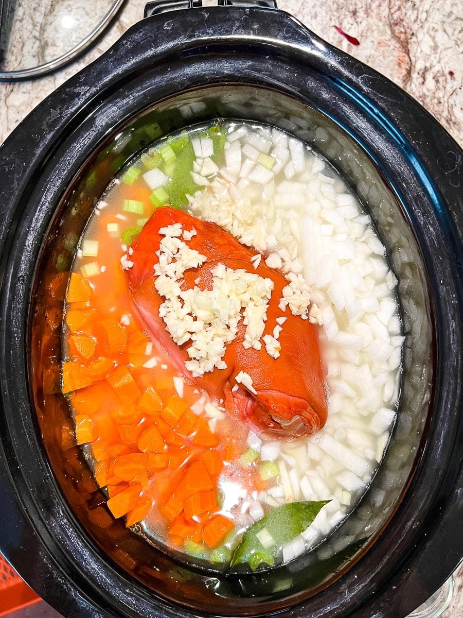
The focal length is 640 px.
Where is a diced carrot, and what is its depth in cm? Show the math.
Location: (193, 481)
Edge pixels: (175, 498), (206, 468)
Apparent span = √((206 − 175)² + (498 − 468)²) = 43 px
True span ≈ 2.2 cm
Distance = focal length × true span / apparent span = 640 × 2.2 / 43 = 32.7 cm
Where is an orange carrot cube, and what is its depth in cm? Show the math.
Location: (123, 384)
Edge pixels: (115, 368), (132, 401)
Apparent span = √((132 − 115)² + (401 − 368)²) = 37 px
True span ≈ 1.9 cm
Distance = focal length × true span / apparent span = 640 × 1.9 / 37 = 32.9 cm
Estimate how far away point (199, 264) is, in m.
0.316
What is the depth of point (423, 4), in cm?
36.5
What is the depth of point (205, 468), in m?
0.330
